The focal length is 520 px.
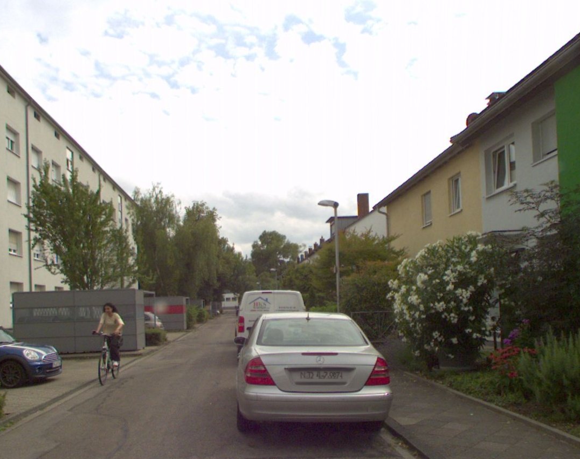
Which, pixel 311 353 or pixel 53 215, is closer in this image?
pixel 311 353

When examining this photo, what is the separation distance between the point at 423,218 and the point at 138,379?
43.4ft

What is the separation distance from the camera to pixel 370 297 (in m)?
15.4

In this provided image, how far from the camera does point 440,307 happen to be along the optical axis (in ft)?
30.0

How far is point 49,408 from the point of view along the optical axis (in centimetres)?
797

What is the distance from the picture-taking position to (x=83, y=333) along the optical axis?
59.6 feet

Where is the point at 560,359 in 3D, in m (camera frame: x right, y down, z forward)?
(3.00, 1.46, 5.99)

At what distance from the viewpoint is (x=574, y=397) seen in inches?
235

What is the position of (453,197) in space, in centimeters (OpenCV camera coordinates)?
(527, -94, 1807)

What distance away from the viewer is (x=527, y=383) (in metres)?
6.52

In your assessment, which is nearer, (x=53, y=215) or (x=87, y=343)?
(x=87, y=343)

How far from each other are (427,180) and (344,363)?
1557 centimetres

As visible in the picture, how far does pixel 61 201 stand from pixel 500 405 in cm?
2030

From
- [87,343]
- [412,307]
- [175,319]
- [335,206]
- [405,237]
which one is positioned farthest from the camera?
[175,319]

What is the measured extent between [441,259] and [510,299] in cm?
197

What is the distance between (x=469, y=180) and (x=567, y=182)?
221 inches

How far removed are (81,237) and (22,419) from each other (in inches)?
639

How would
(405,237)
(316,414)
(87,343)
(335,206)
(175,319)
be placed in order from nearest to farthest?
(316,414) < (335,206) < (87,343) < (405,237) < (175,319)

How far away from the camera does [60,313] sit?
18179 mm

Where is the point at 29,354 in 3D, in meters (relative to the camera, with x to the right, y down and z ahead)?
(-5.78, 2.73, 10.88)

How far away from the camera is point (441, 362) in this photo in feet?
32.1

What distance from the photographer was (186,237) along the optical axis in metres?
47.1

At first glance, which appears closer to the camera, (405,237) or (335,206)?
(335,206)
